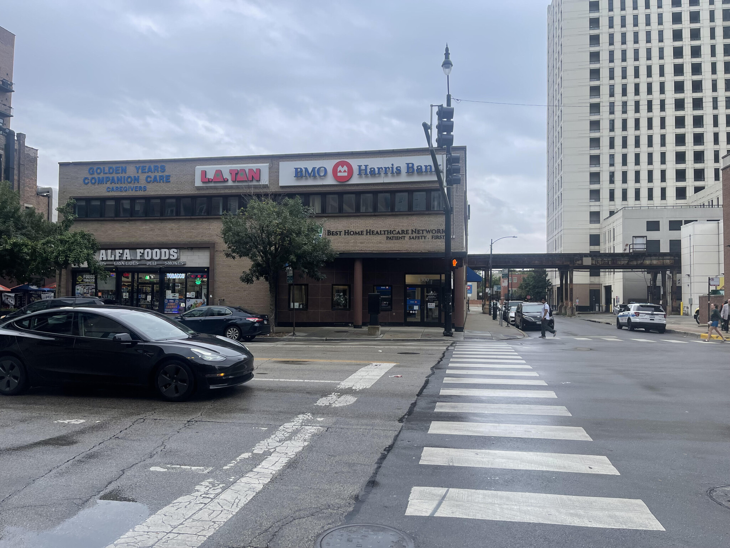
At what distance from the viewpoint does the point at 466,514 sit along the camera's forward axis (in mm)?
4195

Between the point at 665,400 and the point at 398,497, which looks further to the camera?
the point at 665,400

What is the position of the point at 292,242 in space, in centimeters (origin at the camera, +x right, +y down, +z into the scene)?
(-300, -129, 2264)

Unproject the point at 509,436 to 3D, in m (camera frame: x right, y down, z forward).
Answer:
(1.72, 1.93, 6.47)

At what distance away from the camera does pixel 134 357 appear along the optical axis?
834cm

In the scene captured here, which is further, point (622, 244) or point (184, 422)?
point (622, 244)

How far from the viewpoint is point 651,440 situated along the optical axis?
6.39 m

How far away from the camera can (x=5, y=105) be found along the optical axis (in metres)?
46.1

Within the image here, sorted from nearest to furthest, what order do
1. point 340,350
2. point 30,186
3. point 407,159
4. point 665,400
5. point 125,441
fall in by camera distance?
point 125,441, point 665,400, point 340,350, point 407,159, point 30,186

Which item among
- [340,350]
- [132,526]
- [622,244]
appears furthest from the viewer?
[622,244]

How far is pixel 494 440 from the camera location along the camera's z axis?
248 inches

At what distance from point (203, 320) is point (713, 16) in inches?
3471

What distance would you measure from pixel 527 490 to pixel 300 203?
20.3 metres

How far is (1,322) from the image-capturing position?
918 centimetres

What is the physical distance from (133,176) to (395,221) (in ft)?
47.8

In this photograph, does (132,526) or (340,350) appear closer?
(132,526)

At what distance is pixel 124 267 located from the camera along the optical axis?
29141 millimetres

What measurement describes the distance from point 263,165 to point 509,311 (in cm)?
2175

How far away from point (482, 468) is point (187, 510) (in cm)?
273

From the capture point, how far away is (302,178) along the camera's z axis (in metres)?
27.9

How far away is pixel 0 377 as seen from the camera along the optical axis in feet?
28.7

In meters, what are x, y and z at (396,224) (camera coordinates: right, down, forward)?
(1.58, -2.43, 27.08)

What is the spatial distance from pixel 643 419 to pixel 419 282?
20.5m
